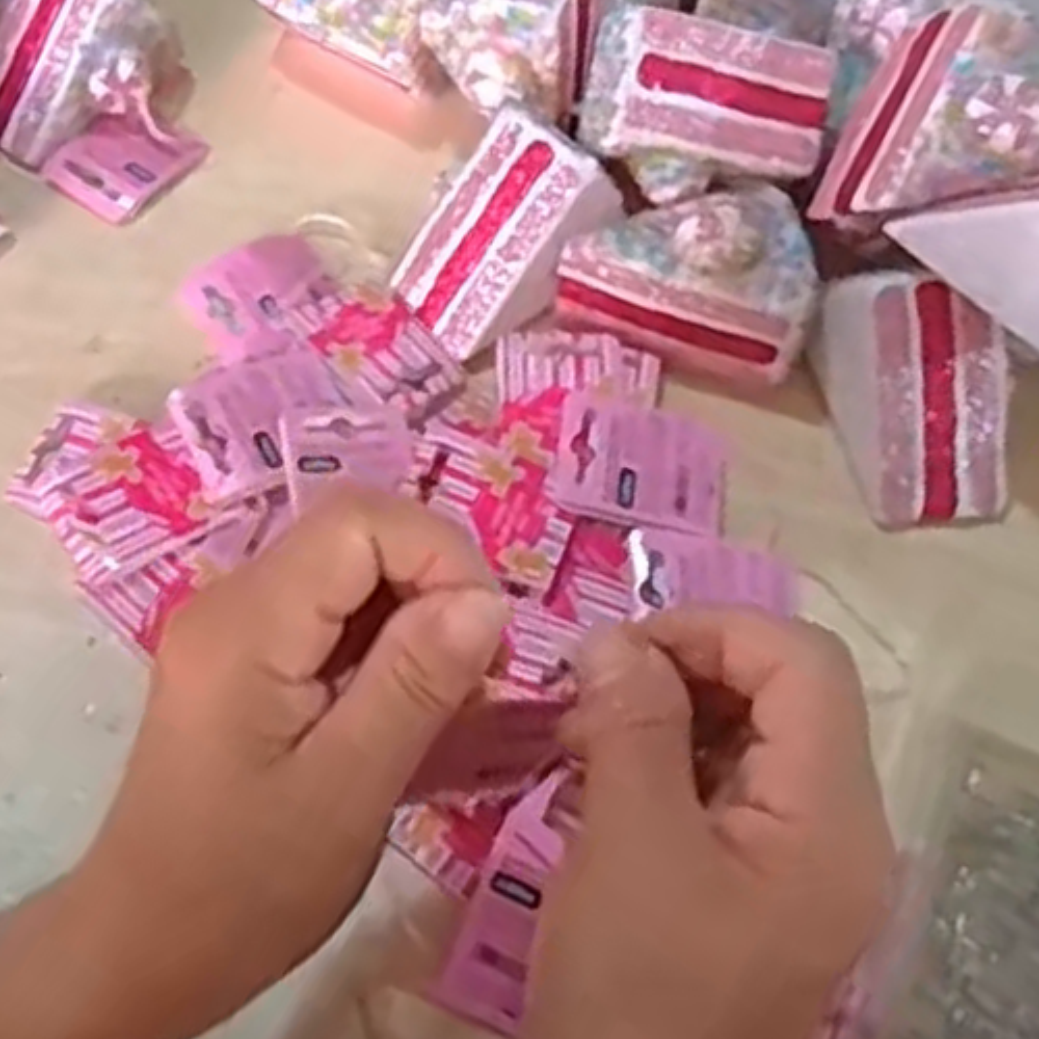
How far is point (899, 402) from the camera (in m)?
0.444
